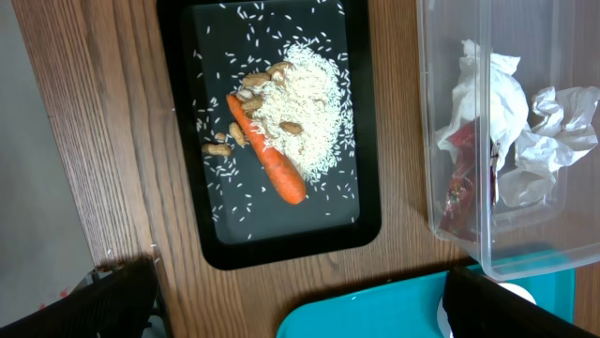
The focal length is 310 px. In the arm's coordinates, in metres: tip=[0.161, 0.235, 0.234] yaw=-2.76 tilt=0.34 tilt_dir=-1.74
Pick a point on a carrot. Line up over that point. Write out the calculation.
Carrot: pixel (286, 179)
Where the gripper would land: (259, 165)
Gap right in the picture ≈ 0.025 m
Gap up in the picture ≈ -0.012 m
Picture right, in the arm's axes = (cos(yaw), sin(yaw)) = (cos(-2.76), sin(-2.76)) = (-0.928, -0.372)
Picture up, in the arm's axes = (-sin(yaw), cos(yaw)) = (0.372, -0.928)
Move = gap right × picture right + gap up × picture up = 0.025 × (-0.928, -0.372) + (-0.012) × (0.372, -0.928) = (-0.028, 0.002) m
New position = tip + move = (0.161, 0.235) + (-0.028, 0.002) = (0.133, 0.237) m
Length of the move = √((-0.028)² + 0.002²) = 0.028 m
Lined up before the move (within 0.02 m)? 0.028 ≥ 0.02, so no
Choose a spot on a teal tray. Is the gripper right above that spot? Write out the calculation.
Teal tray: pixel (390, 310)
Where the gripper would land: (259, 165)
Gap right in the picture ≈ 0.164 m
Gap up in the picture ≈ -0.193 m
Picture right, in the arm's axes = (cos(yaw), sin(yaw)) = (cos(-2.76), sin(-2.76)) = (-0.928, -0.372)
Picture up, in the arm's axes = (-sin(yaw), cos(yaw)) = (0.372, -0.928)
Move = gap right × picture right + gap up × picture up = 0.164 × (-0.928, -0.372) + (-0.193) × (0.372, -0.928) = (-0.224, 0.118) m
New position = tip + move = (0.161, 0.235) + (-0.224, 0.118) = (-0.063, 0.353) m
Length of the move = √((-0.224)² + 0.118²) = 0.253 m
Lined up (within 0.02 m)? 0.253 ≥ 0.02, so no
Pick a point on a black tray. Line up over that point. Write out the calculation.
Black tray: pixel (332, 223)
Where the gripper would land: (259, 165)
Gap right in the picture ≈ 0.083 m
Gap up in the picture ≈ -0.071 m
Picture right, in the arm's axes = (cos(yaw), sin(yaw)) = (cos(-2.76), sin(-2.76)) = (-0.928, -0.372)
Picture up, in the arm's axes = (-sin(yaw), cos(yaw)) = (0.372, -0.928)
Move = gap right × picture right + gap up × picture up = 0.083 × (-0.928, -0.372) + (-0.071) × (0.372, -0.928) = (-0.103, 0.035) m
New position = tip + move = (0.161, 0.235) + (-0.103, 0.035) = (0.058, 0.270) m
Length of the move = √((-0.103)² + 0.035²) = 0.109 m
Lined up before the move (within 0.02 m)? 0.109 ≥ 0.02, so no
